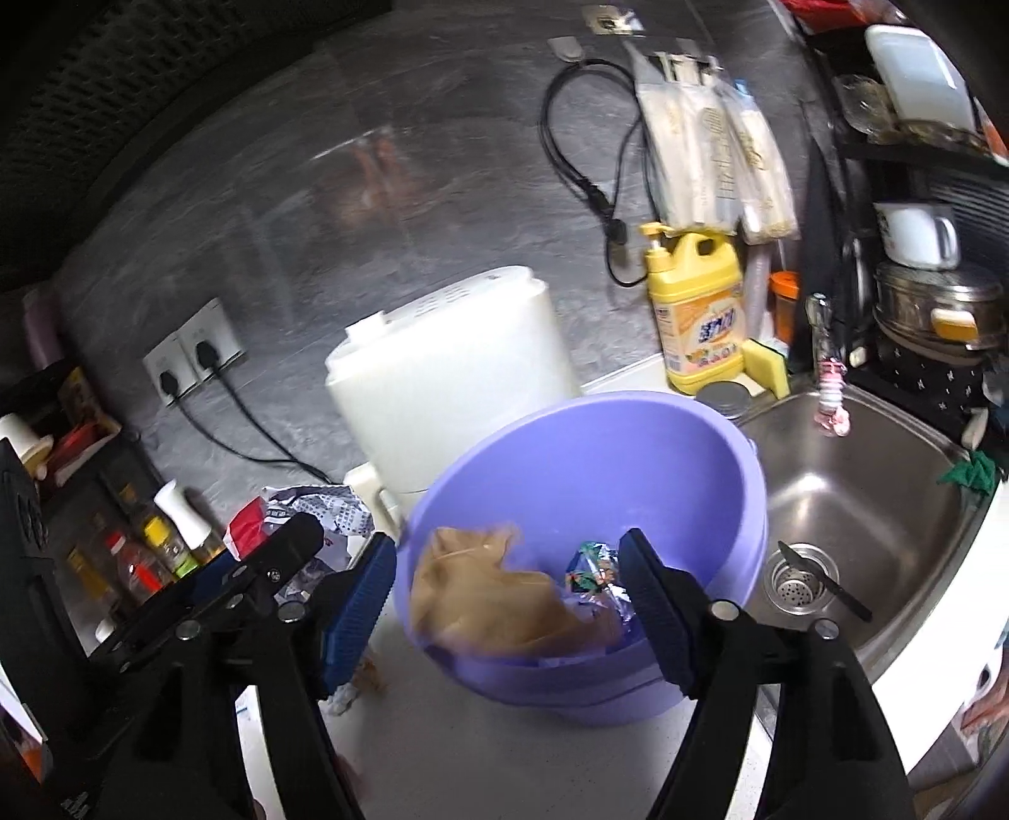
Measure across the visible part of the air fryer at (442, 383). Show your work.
True size ≈ 18.4 cm
Endpoints: (352, 435), (556, 318)
Size in pixels = √((556 − 352)² + (435 − 318)²) = 235 px
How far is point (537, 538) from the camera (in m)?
0.291
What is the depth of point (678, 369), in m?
0.492
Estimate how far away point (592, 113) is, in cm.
37.6
